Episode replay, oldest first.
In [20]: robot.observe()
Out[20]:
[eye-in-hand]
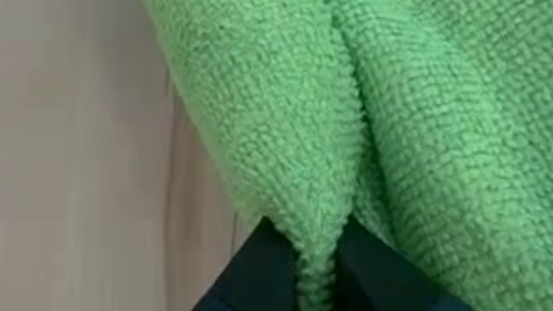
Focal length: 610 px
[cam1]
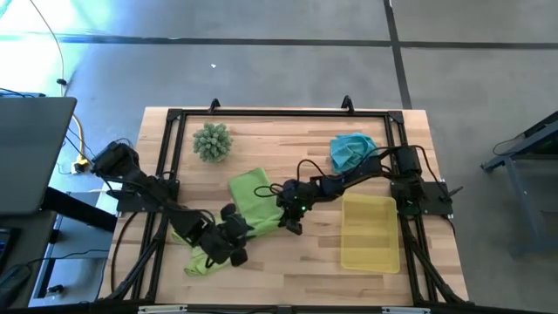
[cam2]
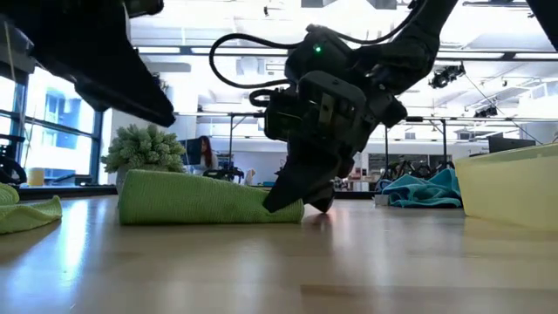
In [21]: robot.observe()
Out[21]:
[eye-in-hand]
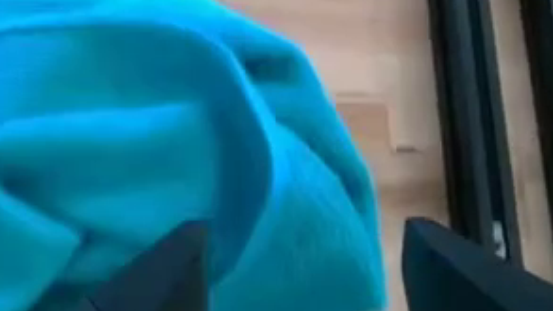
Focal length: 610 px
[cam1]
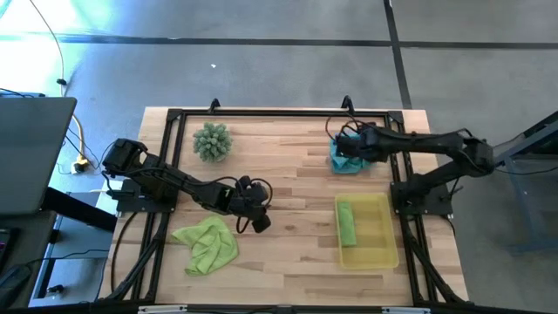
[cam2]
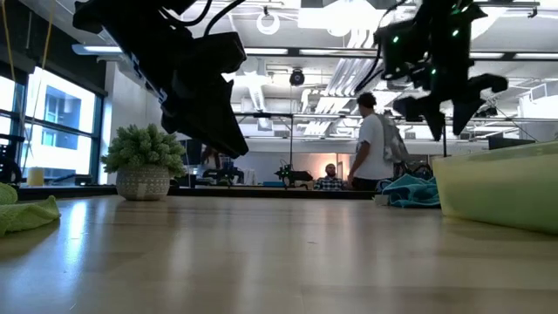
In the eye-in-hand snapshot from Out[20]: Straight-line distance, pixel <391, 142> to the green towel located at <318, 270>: three centimetres.
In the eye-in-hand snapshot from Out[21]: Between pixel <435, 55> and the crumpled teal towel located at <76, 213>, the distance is eighteen centimetres.
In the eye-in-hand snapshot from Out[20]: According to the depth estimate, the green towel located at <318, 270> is nine centimetres from the camera.
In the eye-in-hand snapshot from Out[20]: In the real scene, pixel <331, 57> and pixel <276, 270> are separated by five centimetres, point to point.
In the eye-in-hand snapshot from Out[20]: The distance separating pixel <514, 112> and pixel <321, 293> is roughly five centimetres.
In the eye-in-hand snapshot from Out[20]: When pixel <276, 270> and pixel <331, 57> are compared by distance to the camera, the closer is pixel <276, 270>.
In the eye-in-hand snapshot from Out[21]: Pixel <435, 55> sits twenty-eight centimetres from the camera.
